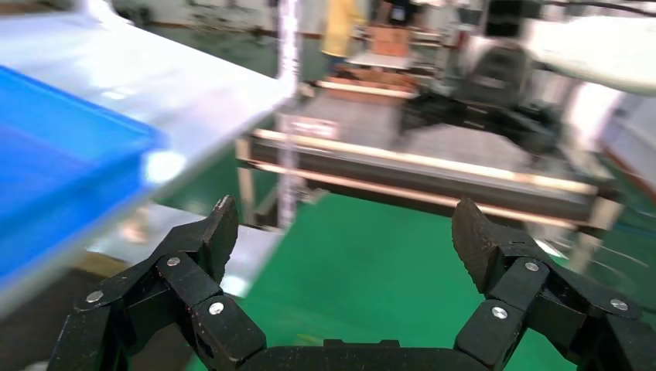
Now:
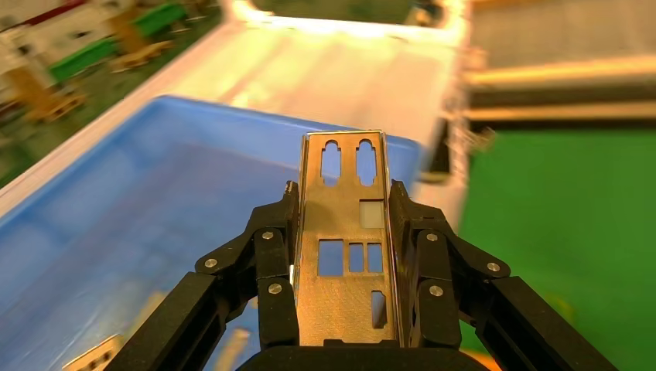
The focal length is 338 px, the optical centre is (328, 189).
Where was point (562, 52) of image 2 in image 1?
[399, 143]
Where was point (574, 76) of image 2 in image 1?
[401, 162]
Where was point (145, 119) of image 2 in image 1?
out of view
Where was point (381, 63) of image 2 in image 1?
[208, 90]
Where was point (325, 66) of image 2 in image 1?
[152, 78]
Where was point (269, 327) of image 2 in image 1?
on the gripper
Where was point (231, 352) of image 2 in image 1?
out of view
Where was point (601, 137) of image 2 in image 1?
[404, 210]
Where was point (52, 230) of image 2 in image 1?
out of view
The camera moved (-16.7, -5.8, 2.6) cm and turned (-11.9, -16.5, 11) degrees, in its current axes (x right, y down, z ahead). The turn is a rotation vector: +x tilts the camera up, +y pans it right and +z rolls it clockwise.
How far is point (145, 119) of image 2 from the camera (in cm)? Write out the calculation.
Same point in image 1: out of view, so can't triangulate
Estimated depth ≈ 40.3 cm
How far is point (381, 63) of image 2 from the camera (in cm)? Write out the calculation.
Same point in image 1: (208, 90)
Lens distortion: small
With the camera's turn undone = (208, 90) rotated by (11.9, 16.5, -11) degrees = (281, 34)
Shift in x = 281 - 381 = -100 px
Pixels from centre = 281 - 328 = -47 px
Depth = (focal length × move right - pixels from centre × move ahead) / shift = (338 × (-16.7) - (-47) × 2.6) / (-100) = (-5644.6 - (-122.2)) / (-100) = -5522.4 / (-100) = 55.2 cm
